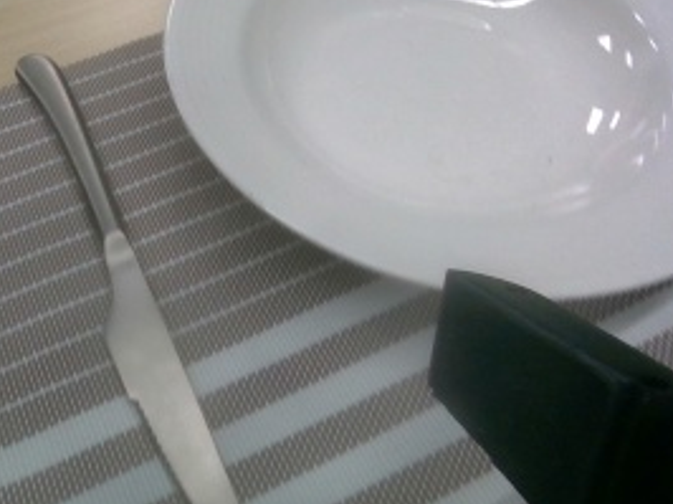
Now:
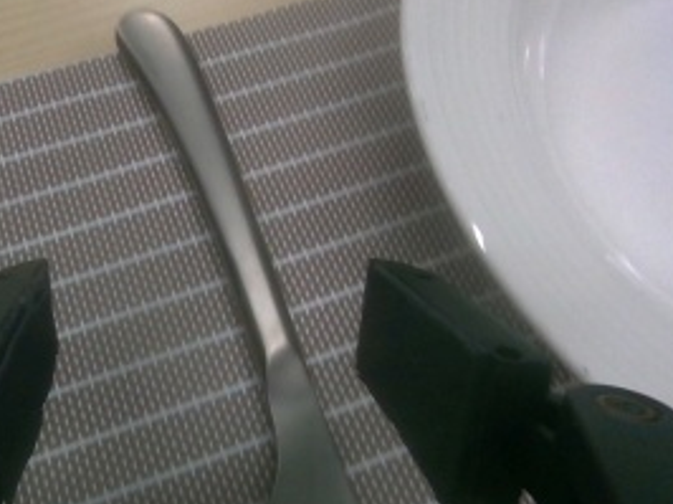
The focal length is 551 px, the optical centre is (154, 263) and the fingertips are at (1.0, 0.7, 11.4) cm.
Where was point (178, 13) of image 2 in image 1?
[62, 56]
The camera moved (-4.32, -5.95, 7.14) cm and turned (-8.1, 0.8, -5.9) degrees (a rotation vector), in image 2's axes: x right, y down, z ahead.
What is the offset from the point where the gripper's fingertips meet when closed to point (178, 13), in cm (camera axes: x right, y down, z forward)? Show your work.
Match in image 1: (62, 56)
Lens distortion: small
With the camera's turn undone = (62, 56) rotated by (8.1, -0.8, 5.9) degrees = (75, -49)
Shift in x = 75 − 178 = -103 px
Pixels from centre = 75 − 154 = -79 px
Depth = (focal length × move right − pixels from centre × move ahead) ÷ shift = (551 × (-4.32) − (-79) × 7.14) ÷ (-103) = (-2380.32 − (-564.06)) ÷ (-103) = -1816.26 ÷ (-103) = 17.6 cm
Right of the camera = (x − centre x) × depth ÷ focal length = (178 − 154) × 17.6 ÷ 551 = 0.8 cm
Down from the camera = (y − centre y) × depth ÷ focal length = (13 − 263) × 17.6 ÷ 551 = -8.0 cm
Offset = (right, down, depth) − fingertips = (0.8, -8.0, 17.6) − (1.0, 0.7, 11.4) = (-0.2, -8.7, 6.2) cm
Would closing now pinch that exact spot? no
